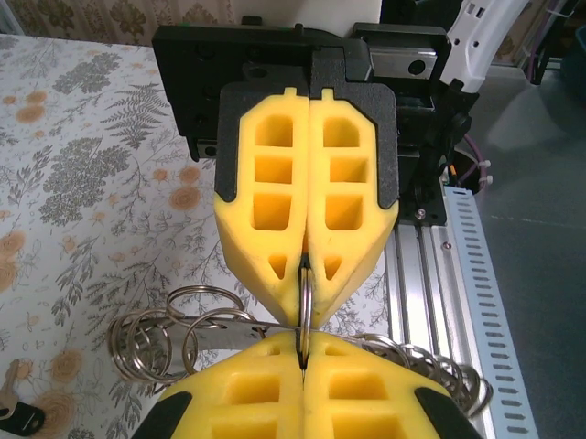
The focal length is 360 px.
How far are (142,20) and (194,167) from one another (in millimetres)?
398

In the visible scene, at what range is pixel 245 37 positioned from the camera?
0.11 meters

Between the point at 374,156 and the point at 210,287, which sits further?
the point at 210,287

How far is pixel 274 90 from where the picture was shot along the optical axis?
0.351ft

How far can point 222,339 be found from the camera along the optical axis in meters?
0.32

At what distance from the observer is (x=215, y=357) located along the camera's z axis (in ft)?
1.14

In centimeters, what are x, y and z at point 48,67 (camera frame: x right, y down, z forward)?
(-42.9, -26.5, 61.1)

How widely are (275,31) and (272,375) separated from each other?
105 mm

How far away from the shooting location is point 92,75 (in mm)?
602

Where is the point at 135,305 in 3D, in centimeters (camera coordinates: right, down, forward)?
(-16.9, 9.0, 37.5)

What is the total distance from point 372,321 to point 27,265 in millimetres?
387

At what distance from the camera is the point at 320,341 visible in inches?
3.30

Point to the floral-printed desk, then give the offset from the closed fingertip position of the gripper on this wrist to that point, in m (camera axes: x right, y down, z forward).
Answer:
[82,165], offset (-0.294, -0.110, 0.391)

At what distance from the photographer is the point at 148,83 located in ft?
1.96

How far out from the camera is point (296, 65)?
4.65 inches

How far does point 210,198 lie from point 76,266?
0.557ft

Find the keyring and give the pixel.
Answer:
(307,306)

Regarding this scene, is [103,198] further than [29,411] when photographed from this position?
Yes

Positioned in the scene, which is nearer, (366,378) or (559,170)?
(366,378)
